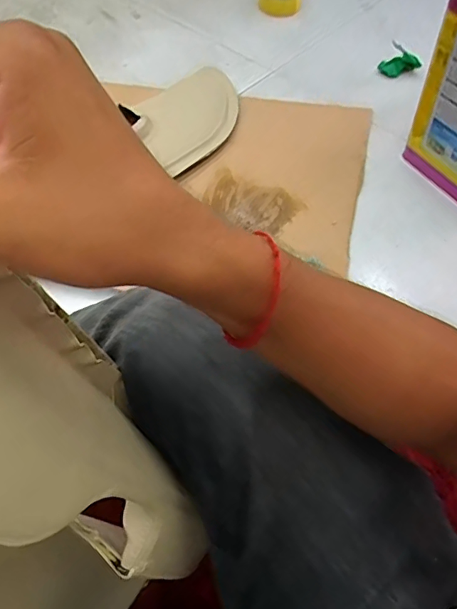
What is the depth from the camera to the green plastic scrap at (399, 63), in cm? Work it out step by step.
Opposite edges: (379, 73), (418, 57)
True size parallel to the image plane ≈ 9.4 cm
Apparent size = √((418 - 379)² + (73 - 57)²) = 42 px
Focal length ≈ 490 px
Distance = focal length × true size / apparent size = 490 × 9.4 / 42 = 109.7 cm
